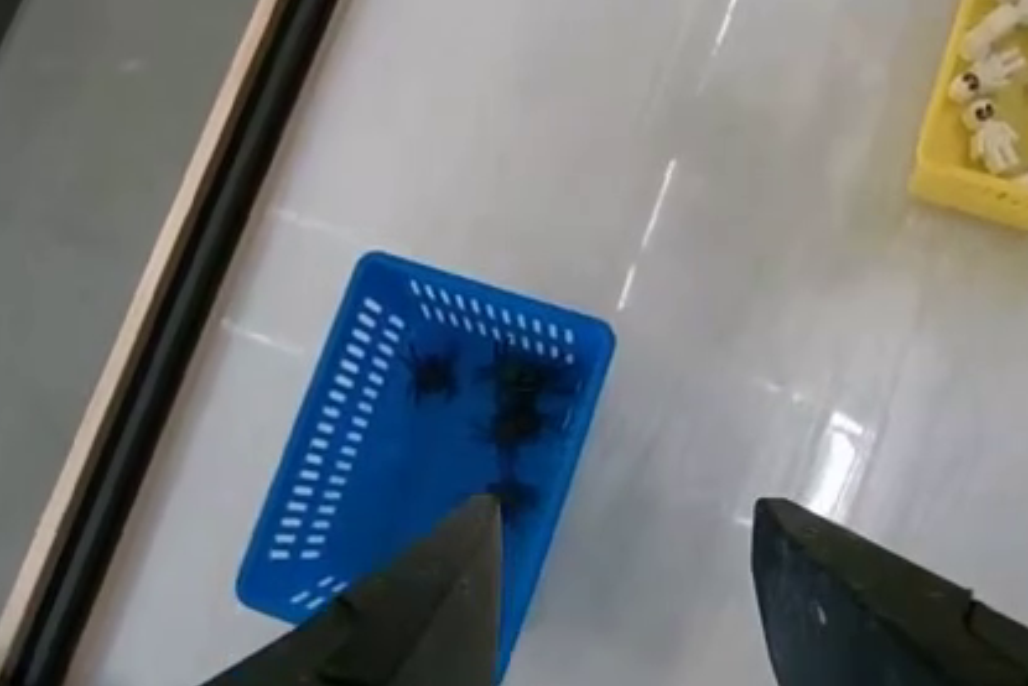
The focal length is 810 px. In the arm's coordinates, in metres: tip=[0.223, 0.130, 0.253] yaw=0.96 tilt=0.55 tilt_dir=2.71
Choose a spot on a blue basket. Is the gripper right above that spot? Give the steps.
Blue basket: at (392, 454)
Where the gripper would land: (647, 545)
Gap right in the picture: about -0.116 m
Gap up in the picture: about 0.042 m
Picture right, in the arm's axes = (cos(yaw), sin(yaw)) = (cos(0.96), sin(0.96)) = (0.574, 0.819)
Picture up, in the arm's axes = (-sin(yaw), cos(yaw)) = (-0.819, 0.574)
Move = gap right * picture right + gap up * picture up = -0.116 * (0.574, 0.819) + 0.042 * (-0.819, 0.574) = (-0.101, -0.071) m
Goal = tip + move = (0.223, 0.130) + (-0.101, -0.071) = (0.122, 0.059) m
Distance to move = sqrt((-0.101)^2 + (-0.071)^2) = 0.123 m
Lined up (within 0.02 m)? 0.123 >= 0.02, so no
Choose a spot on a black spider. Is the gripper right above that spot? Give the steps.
Black spider: at (432, 367)
Where the gripper would land: (647, 545)
Gap right in the picture: about -0.098 m
Gap up in the picture: about 0.083 m
Picture right, in the arm's axes = (cos(yaw), sin(yaw)) = (cos(0.96), sin(0.96)) = (0.574, 0.819)
Picture up, in the arm's axes = (-sin(yaw), cos(yaw)) = (-0.819, 0.574)
Move = gap right * picture right + gap up * picture up = -0.098 * (0.574, 0.819) + 0.083 * (-0.819, 0.574) = (-0.124, -0.033) m
Goal = tip + move = (0.223, 0.130) + (-0.124, -0.033) = (0.099, 0.097) m
Distance to move = sqrt((-0.124)^2 + (-0.033)^2) = 0.128 m
Lined up (within 0.02 m)? 0.128 >= 0.02, so no
